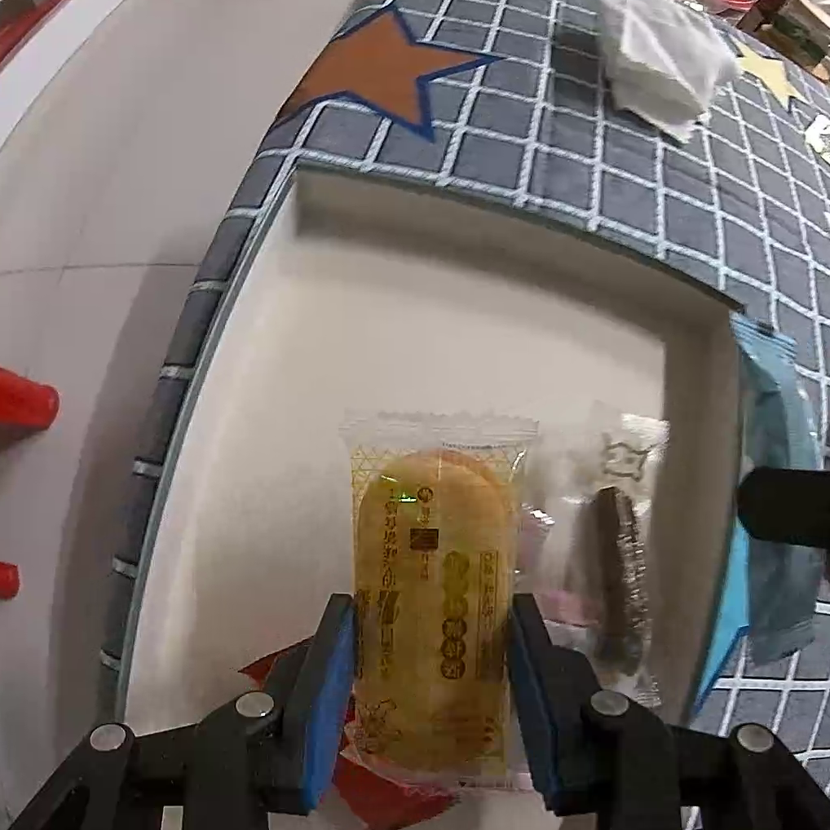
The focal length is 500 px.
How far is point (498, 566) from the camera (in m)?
0.109
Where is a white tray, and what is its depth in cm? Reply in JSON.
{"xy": [459, 320], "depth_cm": 21.1}
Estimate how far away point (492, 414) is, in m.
0.206
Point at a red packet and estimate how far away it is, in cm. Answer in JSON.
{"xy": [386, 796], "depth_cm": 16.5}
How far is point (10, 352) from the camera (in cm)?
77.4
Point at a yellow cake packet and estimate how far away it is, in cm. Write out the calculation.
Location: (434, 580)
Endpoints: (358, 611), (507, 613)
Apparent size = √((507 - 358)² + (613 - 611)²) = 149 px
Real size ≈ 3.3 cm
Depth = focal length × real size / apparent size = 500 × 3.3 / 149 = 11.1 cm
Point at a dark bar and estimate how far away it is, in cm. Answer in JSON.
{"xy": [622, 572], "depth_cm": 19.3}
